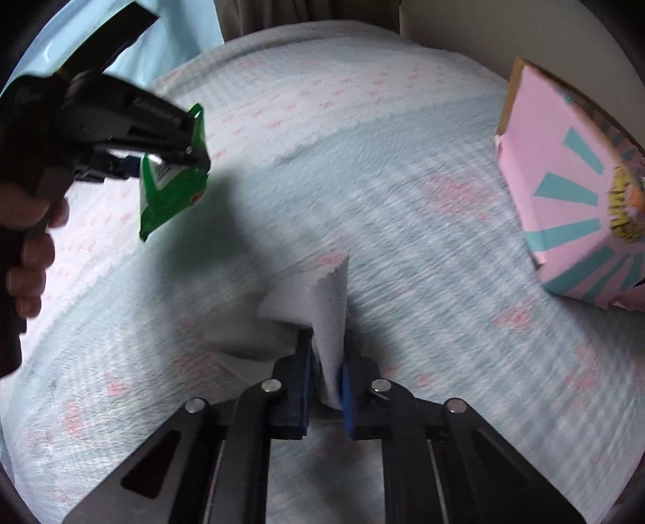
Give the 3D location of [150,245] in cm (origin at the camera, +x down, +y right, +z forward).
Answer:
(-2.2, -13.4, 15.8)

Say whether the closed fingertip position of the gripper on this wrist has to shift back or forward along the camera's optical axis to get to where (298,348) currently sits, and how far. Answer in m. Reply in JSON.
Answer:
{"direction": "back", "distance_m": 0.027}

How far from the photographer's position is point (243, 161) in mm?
184

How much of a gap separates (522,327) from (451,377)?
0.183 ft

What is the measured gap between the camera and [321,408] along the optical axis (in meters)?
0.104

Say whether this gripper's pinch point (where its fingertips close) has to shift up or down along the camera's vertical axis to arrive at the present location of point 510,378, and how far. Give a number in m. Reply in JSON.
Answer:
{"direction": "down", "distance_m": 0.019}

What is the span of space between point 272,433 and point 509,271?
0.153 m

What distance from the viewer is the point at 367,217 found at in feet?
0.479

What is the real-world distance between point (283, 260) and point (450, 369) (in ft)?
0.354

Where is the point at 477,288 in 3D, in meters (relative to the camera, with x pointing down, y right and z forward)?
(0.008, 0.088, 0.120)

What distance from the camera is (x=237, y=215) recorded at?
159 millimetres

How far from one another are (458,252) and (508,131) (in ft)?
0.445

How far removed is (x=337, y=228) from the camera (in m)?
0.145

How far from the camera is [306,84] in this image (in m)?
0.244

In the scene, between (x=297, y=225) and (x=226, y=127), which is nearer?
(x=297, y=225)

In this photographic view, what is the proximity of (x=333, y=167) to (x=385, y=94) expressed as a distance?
0.146 m

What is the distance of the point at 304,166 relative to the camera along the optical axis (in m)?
0.171

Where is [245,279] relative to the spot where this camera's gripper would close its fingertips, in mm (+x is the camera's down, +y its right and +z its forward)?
(-33, -46, 10)

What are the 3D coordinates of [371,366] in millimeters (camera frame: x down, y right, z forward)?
(36, 19, 91)

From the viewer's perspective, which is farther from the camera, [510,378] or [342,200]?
[342,200]

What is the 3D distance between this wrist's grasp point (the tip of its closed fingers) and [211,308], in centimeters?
6.8

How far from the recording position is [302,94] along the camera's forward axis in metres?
0.230

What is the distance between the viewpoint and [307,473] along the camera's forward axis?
0.303 ft

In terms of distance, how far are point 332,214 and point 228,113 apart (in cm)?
21.5

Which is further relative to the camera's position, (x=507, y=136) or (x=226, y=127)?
(x=226, y=127)

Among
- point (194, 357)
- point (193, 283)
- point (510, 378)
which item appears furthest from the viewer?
point (193, 283)

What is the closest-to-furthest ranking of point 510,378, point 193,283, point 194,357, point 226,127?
point 510,378 < point 194,357 < point 193,283 < point 226,127
